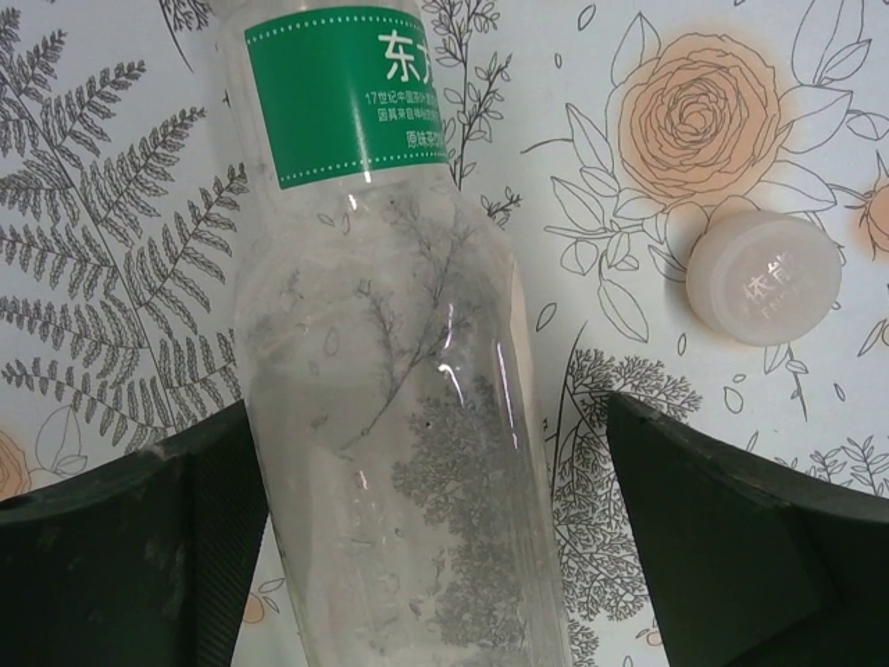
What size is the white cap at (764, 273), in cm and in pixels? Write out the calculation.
True size ≈ 3.1 cm
Endpoints: (747, 343), (779, 215)
Size in the image = sqrt((779 - 747)^2 + (343 - 215)^2) = 132 px
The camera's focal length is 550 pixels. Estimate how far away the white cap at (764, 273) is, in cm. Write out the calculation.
Depth = focal length * true size / size in the image = 550 * 3.1 / 132 = 12.9 cm
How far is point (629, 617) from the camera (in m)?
0.172
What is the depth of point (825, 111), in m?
0.128
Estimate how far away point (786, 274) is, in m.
0.125
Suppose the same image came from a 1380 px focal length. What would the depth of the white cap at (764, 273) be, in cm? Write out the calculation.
Depth = focal length * true size / size in the image = 1380 * 3.1 / 132 = 32.4 cm
